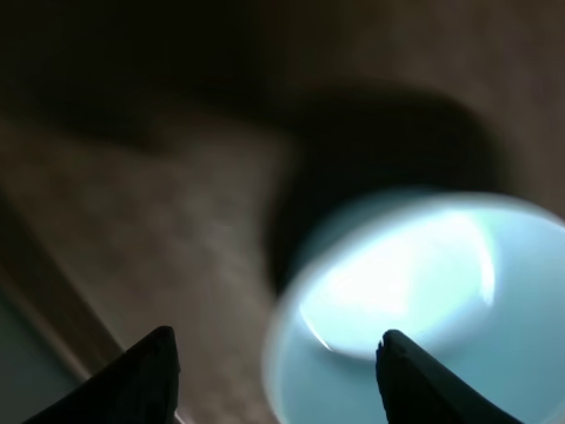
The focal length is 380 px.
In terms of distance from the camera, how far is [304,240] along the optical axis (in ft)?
0.529

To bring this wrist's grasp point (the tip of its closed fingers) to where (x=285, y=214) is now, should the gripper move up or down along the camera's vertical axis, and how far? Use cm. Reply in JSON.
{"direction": "up", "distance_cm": 3.3}

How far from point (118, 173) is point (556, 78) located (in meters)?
0.171

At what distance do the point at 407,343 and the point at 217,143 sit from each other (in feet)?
0.316

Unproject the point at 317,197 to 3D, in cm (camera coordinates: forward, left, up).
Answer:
(15.5, -1.4, 0.6)

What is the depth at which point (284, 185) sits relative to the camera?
5.98 inches

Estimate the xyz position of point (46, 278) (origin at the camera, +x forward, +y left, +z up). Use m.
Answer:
(0.155, 0.097, -0.027)

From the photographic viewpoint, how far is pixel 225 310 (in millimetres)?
170

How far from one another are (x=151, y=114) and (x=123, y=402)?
4.02 inches

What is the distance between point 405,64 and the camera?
0.139m

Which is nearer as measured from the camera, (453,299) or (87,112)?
(87,112)

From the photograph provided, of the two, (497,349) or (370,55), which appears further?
(497,349)

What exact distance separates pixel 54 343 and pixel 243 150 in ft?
0.372

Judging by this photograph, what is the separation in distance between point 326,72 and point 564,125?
0.325ft

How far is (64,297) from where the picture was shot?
0.159 m

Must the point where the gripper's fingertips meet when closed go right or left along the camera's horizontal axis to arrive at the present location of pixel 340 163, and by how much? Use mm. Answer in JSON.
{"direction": "right", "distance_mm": 24}

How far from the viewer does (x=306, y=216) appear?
0.516 feet

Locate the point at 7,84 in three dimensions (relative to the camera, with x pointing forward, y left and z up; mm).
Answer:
(130, 95, 44)

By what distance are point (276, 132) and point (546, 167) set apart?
114mm

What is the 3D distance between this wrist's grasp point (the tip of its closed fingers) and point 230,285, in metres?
0.074

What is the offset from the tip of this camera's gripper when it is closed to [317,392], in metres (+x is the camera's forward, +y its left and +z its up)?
(0.074, -0.017, -0.046)

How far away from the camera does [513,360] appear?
0.169 meters

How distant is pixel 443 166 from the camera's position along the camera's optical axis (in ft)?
0.507

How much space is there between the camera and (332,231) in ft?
0.526

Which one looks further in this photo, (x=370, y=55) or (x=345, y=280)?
(x=345, y=280)
